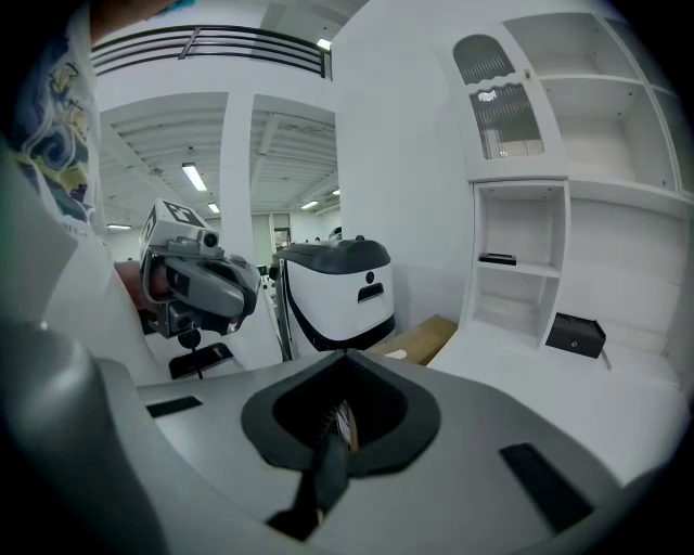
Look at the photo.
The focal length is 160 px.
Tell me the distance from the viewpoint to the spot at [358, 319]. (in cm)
I'd estimate 69.8 centimetres.
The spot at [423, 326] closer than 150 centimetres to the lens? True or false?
true
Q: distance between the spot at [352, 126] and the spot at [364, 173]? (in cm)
47.6 centimetres
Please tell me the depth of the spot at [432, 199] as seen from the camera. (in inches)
28.8 inches or so.
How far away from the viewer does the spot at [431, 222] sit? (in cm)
Depth: 76.4 centimetres.
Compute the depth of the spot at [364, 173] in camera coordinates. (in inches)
That's 42.4 inches.
